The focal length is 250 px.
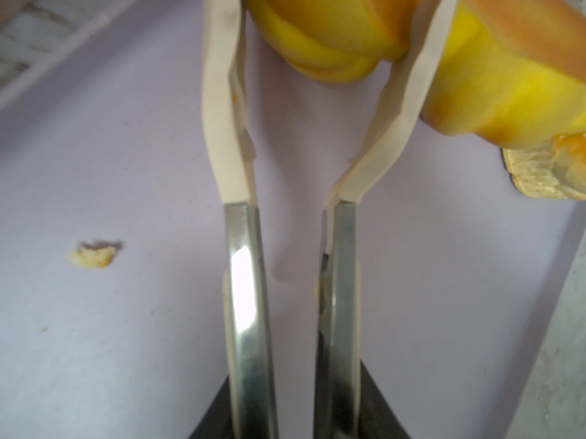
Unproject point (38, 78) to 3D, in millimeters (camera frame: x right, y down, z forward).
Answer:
(-74, -39, 73)

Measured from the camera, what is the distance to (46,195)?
0.080 m

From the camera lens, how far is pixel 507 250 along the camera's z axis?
0.163 meters

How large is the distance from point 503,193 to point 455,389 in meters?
0.121

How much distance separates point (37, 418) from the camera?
0.263ft

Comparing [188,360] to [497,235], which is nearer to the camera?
[188,360]

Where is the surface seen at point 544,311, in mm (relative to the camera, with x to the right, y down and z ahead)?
(176, 60, 168)

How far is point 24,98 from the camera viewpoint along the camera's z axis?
73 mm

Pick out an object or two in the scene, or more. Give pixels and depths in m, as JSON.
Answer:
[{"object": "roll", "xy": [318, 46], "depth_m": 0.078}]

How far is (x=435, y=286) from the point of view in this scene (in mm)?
140

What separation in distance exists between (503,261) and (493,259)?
1.1 cm

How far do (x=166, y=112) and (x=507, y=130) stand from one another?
0.132 metres

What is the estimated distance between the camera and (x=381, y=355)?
0.417ft

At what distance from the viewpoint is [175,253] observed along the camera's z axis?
0.093m

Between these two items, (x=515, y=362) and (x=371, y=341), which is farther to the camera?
(x=515, y=362)

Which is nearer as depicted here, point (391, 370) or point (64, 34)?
point (64, 34)

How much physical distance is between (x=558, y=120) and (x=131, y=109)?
6.20 inches

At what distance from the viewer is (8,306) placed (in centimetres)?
7.7
